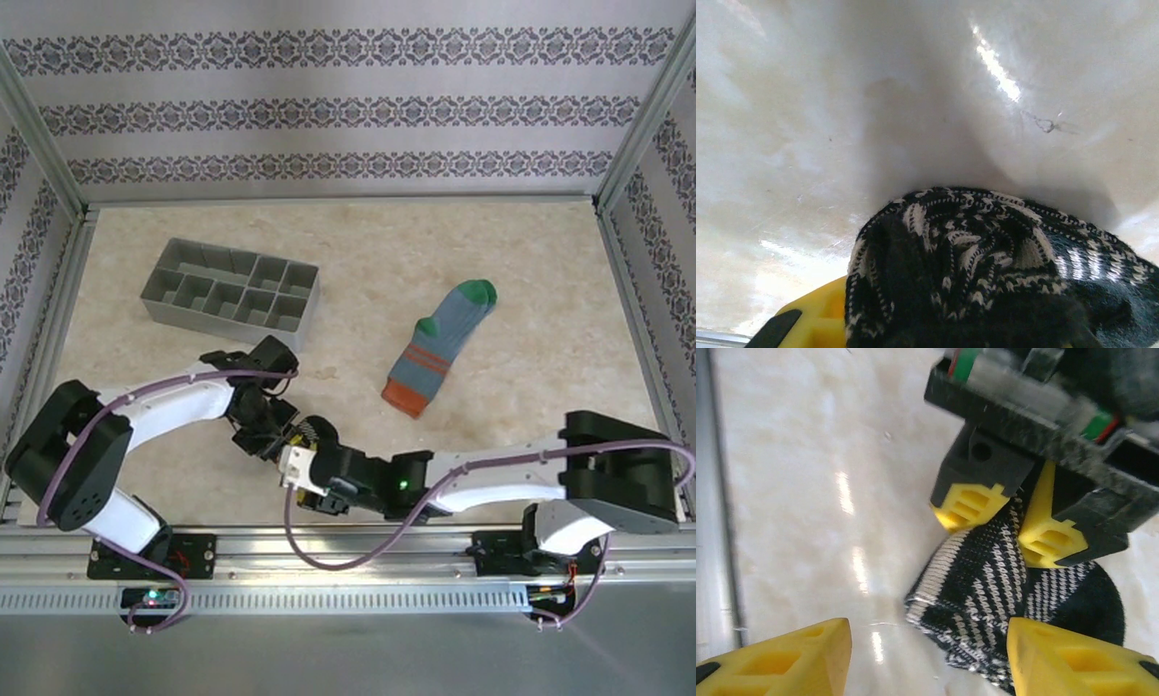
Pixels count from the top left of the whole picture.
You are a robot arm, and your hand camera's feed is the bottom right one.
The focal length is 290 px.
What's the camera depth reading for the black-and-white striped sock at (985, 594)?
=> The estimated depth of the black-and-white striped sock at (985, 594) from the camera is 0.110 m.
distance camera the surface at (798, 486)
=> The surface at (798, 486) has a depth from the camera of 0.150 m.
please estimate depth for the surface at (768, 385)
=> Seen from the camera, the surface at (768, 385) lies at a depth of 0.162 m.
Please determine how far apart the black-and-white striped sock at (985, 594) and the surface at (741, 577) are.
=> The 3D distance between the black-and-white striped sock at (985, 594) and the surface at (741, 577) comes to 0.111 m.
